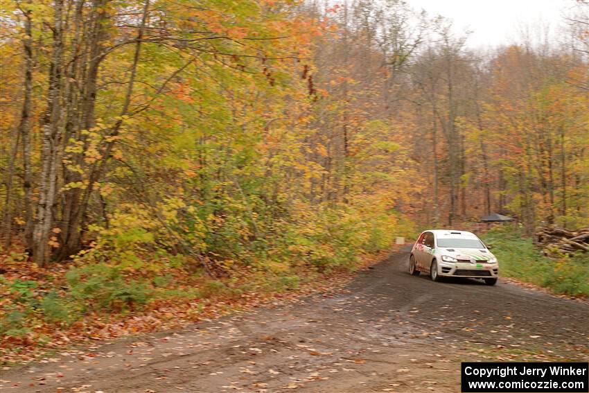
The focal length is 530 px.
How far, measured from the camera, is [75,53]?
502 inches

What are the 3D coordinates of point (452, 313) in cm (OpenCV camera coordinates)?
(339, 252, 1134)

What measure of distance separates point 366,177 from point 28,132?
1682 cm

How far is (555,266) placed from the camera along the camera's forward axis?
1831cm

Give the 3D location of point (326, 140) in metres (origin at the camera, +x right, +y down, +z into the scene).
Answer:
(1.44, -2.50, 23.50)

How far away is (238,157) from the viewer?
16.5 metres

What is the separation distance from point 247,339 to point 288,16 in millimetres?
8640

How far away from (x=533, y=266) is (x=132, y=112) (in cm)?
1759

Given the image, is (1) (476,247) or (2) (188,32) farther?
(1) (476,247)

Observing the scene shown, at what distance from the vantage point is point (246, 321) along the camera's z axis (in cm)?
1074

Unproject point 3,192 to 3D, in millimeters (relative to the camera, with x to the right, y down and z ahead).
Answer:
(-8676, -124, 15734)

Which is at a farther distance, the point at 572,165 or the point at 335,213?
the point at 572,165

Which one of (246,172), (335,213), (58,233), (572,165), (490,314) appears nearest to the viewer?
(490,314)

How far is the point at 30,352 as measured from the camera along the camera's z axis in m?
7.98

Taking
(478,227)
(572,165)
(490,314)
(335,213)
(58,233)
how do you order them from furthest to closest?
(478,227) > (572,165) > (335,213) > (58,233) > (490,314)

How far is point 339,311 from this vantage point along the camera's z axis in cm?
1187

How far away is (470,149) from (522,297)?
40.2m

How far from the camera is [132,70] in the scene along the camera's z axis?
42.1 ft

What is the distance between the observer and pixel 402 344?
8688mm

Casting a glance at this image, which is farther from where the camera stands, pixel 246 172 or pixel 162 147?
pixel 246 172

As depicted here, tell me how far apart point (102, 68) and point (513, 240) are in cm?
2999

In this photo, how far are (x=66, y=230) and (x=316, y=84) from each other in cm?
1300

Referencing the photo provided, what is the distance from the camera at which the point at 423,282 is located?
1692 cm
